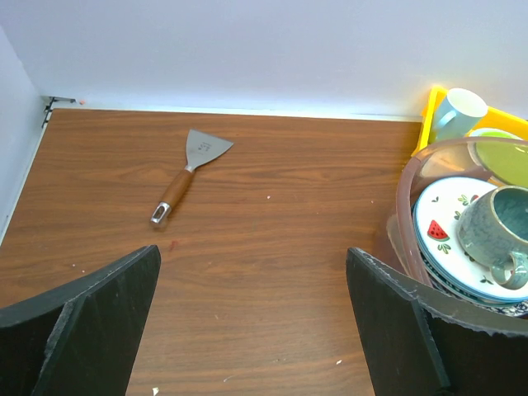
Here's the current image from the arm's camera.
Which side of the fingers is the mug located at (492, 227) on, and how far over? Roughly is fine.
Right: 0.29 m.
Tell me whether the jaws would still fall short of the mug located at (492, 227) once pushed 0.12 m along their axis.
Yes.
